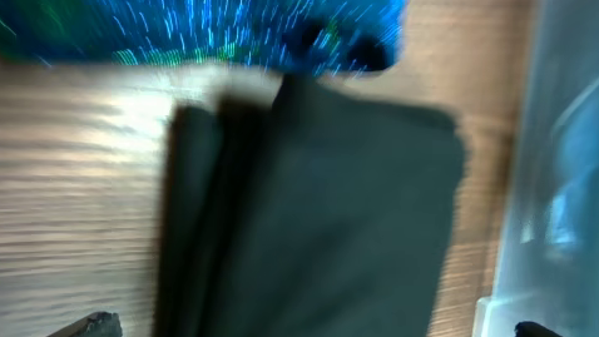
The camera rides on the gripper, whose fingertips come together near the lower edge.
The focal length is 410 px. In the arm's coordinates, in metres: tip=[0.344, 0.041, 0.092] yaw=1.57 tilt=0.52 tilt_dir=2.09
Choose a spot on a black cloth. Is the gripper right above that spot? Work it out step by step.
Black cloth: pixel (296, 292)
Going straight down, the gripper lands at: (241, 257)
Offset right in the picture ≈ 0.021 m
Offset up in the picture ≈ -0.017 m
Picture right, in the arm's axes = (cos(yaw), sin(yaw)) = (cos(1.57), sin(1.57)) = (0.001, 1.000)
Picture up, in the arm's axes = (-sin(yaw), cos(yaw)) = (-1.000, 0.001)
Move = offset right · picture right + offset up · picture up = 0.021 · (0.001, 1.000) + (-0.017) · (-1.000, 0.001) = (0.017, 0.021) m
Target = tip + move = (0.344, 0.041) + (0.017, 0.021) = (0.361, 0.062) m
Length of the move = √(0.017² + 0.021²) = 0.027 m
Lined up (within 0.02 m)? 0.027 ≥ 0.02, so no
